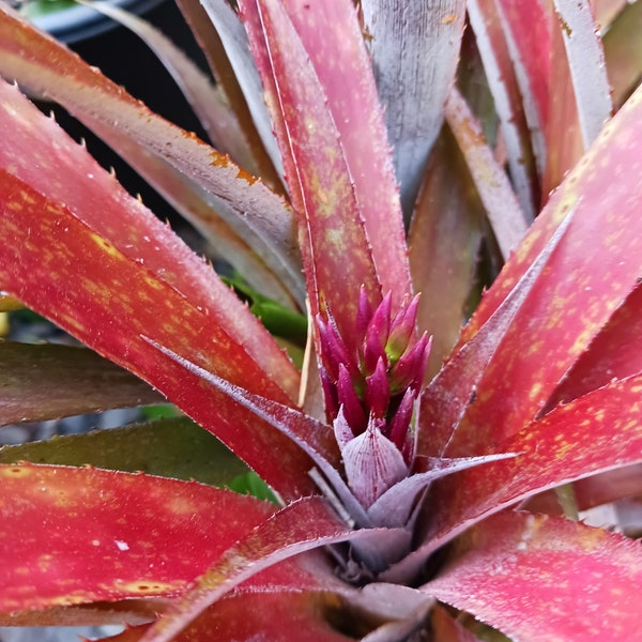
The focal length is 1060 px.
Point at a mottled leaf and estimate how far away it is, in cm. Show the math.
Pixel: (486, 176)
Opposite edges: (452, 90), (516, 246)
Size in the image = √((516 − 452)² + (246 − 90)²) = 169 px
True size ≈ 8.0 cm
Depth = focal length × true size / size in the image = 1060 × 8.0 / 169 = 50.2 cm
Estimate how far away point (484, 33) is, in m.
0.508
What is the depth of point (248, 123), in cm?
56.7
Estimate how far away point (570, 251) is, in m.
0.392
